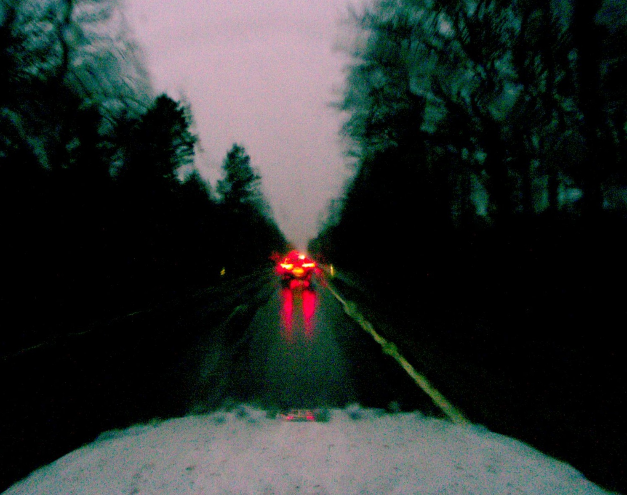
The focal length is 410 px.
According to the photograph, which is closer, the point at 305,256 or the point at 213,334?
the point at 213,334

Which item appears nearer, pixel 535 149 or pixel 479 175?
pixel 535 149

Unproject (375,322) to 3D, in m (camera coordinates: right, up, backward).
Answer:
(1.45, -1.76, -9.69)

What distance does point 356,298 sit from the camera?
49.1 feet

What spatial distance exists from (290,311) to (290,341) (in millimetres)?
14458

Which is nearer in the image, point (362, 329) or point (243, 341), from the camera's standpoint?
point (243, 341)

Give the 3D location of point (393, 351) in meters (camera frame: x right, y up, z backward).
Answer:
(1.29, -1.68, -6.66)

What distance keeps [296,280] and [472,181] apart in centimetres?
1113

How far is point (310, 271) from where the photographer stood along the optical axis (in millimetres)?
21696

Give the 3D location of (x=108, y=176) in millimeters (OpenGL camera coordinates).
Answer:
(-12375, 4241, -24170)

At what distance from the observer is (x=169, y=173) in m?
24.7

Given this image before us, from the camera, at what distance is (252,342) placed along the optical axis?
739 cm

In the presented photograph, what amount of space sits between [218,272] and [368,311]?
22.5m

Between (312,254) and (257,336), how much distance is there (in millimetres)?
13881

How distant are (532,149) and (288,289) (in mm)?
12750

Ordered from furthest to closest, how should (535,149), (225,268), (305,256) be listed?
1. (225,268)
2. (305,256)
3. (535,149)

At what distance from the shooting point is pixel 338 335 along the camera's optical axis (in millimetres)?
7848

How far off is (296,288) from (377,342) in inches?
561

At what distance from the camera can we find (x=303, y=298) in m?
21.6

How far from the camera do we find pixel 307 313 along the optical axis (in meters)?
21.5

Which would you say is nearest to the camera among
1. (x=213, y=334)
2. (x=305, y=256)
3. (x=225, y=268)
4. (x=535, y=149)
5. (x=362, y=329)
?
(x=213, y=334)

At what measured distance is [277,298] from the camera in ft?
70.9

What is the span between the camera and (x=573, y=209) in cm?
1691
